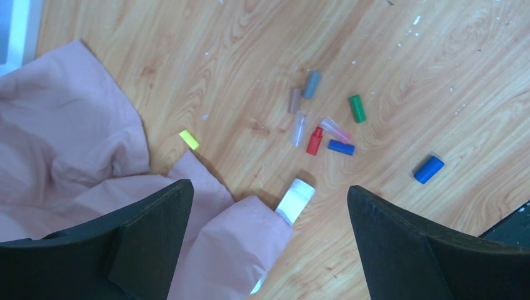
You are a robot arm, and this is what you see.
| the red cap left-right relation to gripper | right |
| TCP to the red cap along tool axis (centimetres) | 13.9 |
